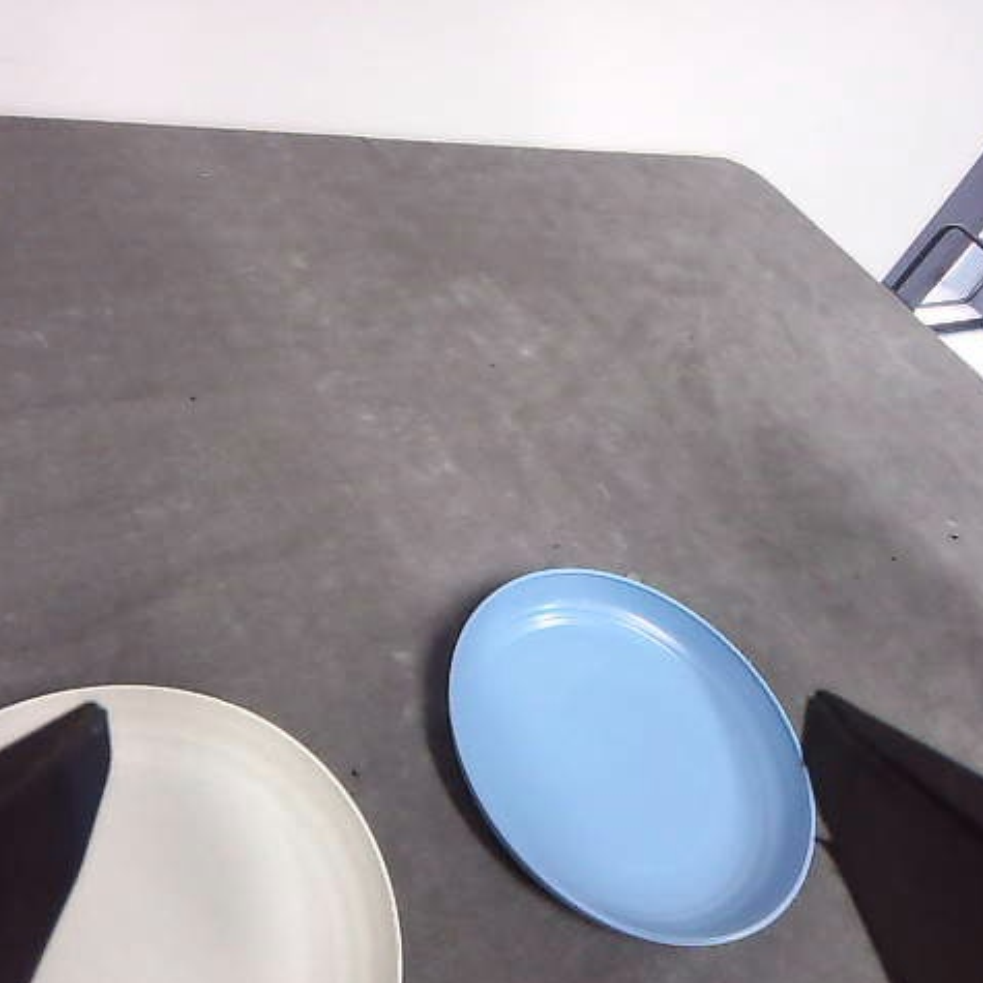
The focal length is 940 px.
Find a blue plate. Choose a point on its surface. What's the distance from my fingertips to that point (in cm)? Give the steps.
Where the fingertips would meet: at (468, 723), depth ≈ 12.3 cm
Blue plate: at (632, 756), depth ≈ 47.6 cm
Ahead = object depth - fingertip depth = 47.6 - 12.3 = 35.3 cm
Right of the fingertips ≈ 8.6 cm
Down from the fingertips ≈ 10.1 cm
Straight-line distance = √(ahead² + right² + down²) = √(35.3² + 8.6² + 10.1²) = 37.7 cm
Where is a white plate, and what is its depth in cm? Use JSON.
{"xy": [230, 874], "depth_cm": 37.4}
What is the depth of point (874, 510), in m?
0.732
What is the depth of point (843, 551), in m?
0.681
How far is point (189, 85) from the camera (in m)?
0.714
